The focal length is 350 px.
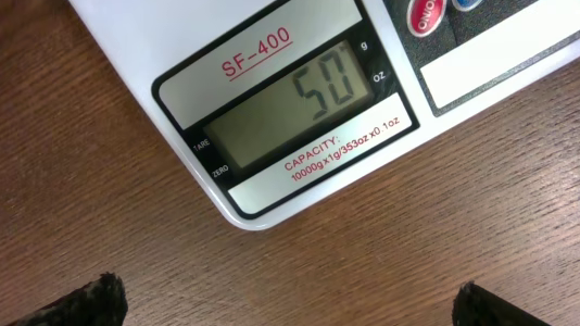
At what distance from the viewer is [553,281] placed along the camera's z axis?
0.14 meters

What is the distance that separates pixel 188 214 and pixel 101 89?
0.186ft

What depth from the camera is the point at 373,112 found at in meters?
0.11

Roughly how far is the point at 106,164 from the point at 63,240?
0.129 ft

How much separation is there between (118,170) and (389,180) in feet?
0.34

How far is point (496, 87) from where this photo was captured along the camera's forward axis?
4.45 inches

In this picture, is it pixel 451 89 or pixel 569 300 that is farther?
pixel 569 300

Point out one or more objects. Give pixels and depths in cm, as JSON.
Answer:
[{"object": "scale", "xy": [188, 23], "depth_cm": 10.5}]

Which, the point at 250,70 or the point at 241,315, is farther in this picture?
the point at 241,315

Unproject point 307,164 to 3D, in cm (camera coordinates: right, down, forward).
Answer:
(0.6, 0.1, 11.8)

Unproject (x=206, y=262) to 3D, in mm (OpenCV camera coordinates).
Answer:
(-34, 41, 146)

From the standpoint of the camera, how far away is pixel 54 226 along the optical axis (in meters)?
0.14

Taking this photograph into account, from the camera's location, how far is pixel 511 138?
131 millimetres

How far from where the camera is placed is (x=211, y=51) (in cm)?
10.7

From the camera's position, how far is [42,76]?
0.13 m

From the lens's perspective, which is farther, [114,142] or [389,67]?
[114,142]

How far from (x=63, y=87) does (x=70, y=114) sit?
0.01 metres

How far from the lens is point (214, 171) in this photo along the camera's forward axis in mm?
118
